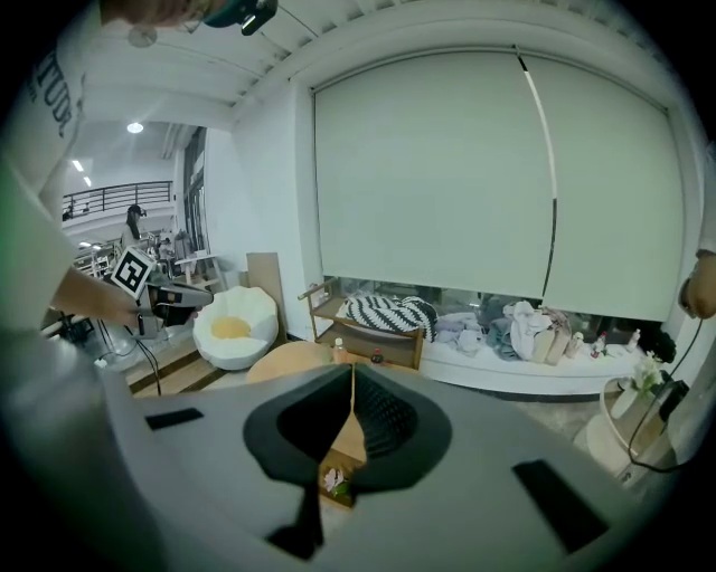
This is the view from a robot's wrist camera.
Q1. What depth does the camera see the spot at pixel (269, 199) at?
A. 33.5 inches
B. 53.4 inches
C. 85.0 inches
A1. B

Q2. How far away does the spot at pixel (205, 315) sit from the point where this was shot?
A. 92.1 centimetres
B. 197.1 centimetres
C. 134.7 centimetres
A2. C

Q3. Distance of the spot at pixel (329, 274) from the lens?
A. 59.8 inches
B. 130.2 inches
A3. A

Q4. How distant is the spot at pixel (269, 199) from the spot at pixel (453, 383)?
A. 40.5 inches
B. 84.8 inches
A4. B

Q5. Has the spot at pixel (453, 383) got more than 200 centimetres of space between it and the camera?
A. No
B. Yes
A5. A

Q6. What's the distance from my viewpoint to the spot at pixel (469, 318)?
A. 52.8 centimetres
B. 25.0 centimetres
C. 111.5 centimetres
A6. C

